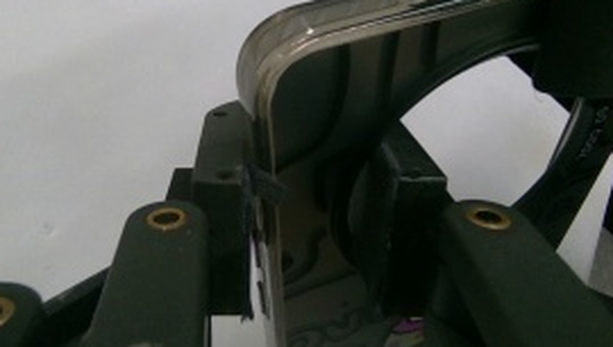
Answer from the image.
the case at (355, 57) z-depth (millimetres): 75
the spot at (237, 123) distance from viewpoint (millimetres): 98
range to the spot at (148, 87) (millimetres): 257
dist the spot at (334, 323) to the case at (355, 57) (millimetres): 60
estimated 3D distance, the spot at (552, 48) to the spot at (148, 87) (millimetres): 225
